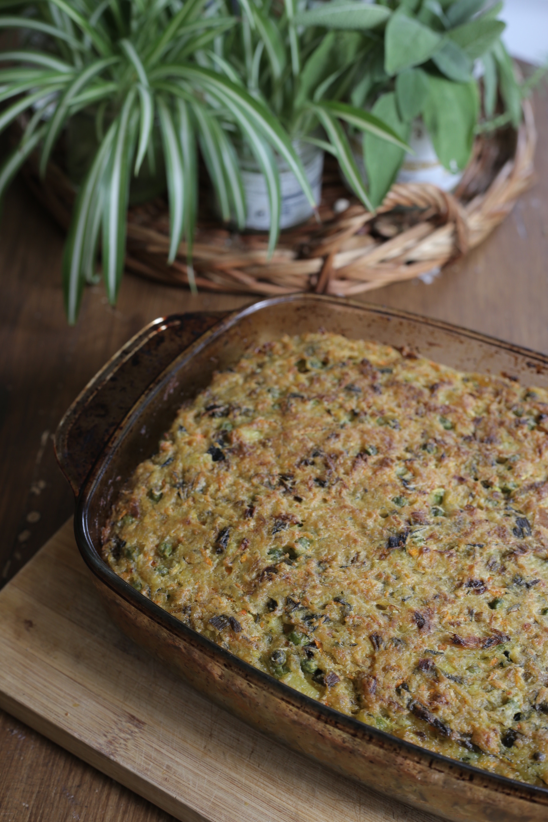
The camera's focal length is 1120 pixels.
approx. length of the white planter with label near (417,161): 4 inches
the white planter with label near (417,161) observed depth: 37 inches
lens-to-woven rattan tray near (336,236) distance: 35 inches
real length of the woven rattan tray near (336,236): 14 inches
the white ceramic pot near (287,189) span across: 3 inches
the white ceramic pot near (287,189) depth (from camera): 36 inches
